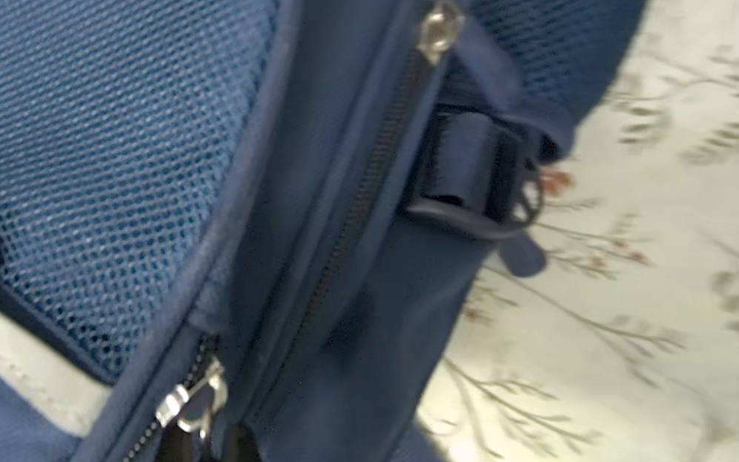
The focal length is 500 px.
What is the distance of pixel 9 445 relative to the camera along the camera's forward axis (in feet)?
0.265

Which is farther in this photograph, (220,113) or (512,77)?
(512,77)

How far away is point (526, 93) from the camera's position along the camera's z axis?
15.2 centimetres

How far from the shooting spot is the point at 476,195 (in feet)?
0.468

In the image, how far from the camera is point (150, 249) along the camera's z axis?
0.084 metres

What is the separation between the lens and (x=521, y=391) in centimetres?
21.6

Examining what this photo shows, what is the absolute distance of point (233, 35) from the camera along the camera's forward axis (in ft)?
0.283

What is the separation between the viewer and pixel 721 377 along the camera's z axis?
225 millimetres

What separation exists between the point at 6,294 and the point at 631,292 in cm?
21.3

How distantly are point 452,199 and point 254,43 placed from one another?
0.246 feet

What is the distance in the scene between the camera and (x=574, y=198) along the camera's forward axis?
0.227 m

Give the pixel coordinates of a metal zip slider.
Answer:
(193, 400)

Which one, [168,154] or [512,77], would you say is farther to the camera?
[512,77]

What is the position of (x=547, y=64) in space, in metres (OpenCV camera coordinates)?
(0.046, -0.044, 0.155)

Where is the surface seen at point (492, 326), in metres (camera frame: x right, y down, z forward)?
(0.042, 0.032, 0.218)

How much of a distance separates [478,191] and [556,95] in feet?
0.123

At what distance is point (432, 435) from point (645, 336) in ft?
0.272

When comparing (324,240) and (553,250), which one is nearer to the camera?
(324,240)
